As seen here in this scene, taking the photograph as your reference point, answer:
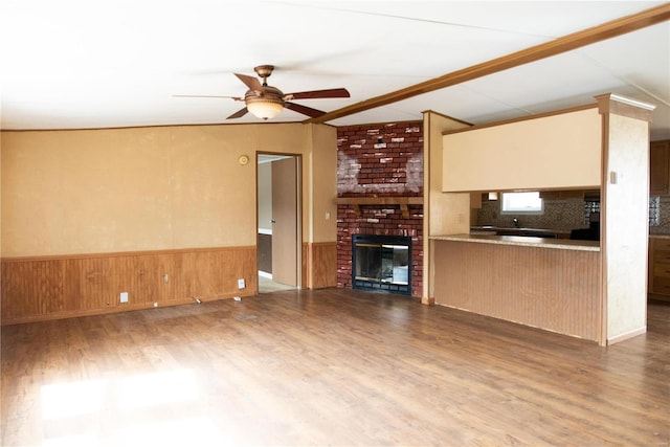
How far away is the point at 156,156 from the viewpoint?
540 cm

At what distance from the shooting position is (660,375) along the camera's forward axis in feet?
10.4

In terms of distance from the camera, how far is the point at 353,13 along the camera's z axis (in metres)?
2.58

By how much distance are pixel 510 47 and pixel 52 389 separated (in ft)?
13.3

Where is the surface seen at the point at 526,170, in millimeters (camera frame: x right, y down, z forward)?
(1947, -544, 4531)

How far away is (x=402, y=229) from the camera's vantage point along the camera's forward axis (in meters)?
6.10

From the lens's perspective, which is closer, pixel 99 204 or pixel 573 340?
pixel 573 340

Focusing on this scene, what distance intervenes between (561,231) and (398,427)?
18.0 ft

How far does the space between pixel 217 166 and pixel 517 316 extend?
4.02 m

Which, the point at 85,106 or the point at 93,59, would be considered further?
the point at 85,106

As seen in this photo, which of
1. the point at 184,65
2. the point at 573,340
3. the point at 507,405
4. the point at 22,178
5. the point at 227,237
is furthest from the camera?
the point at 227,237

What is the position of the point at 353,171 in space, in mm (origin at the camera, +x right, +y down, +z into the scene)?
(269, -770, 6539)

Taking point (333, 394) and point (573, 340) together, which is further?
point (573, 340)

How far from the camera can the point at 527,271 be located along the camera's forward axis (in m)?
4.48

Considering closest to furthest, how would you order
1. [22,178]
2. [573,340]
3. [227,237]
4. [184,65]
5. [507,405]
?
[507,405], [184,65], [573,340], [22,178], [227,237]

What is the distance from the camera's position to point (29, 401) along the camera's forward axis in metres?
2.77

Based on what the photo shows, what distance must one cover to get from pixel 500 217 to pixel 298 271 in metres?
3.87

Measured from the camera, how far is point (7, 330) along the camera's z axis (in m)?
4.40

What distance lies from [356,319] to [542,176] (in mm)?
2373

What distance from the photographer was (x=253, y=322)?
15.2 ft

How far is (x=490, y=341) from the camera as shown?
13.0ft

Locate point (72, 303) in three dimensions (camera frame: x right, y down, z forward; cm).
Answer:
(-291, 88, 493)

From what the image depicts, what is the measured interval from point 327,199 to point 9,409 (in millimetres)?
4612
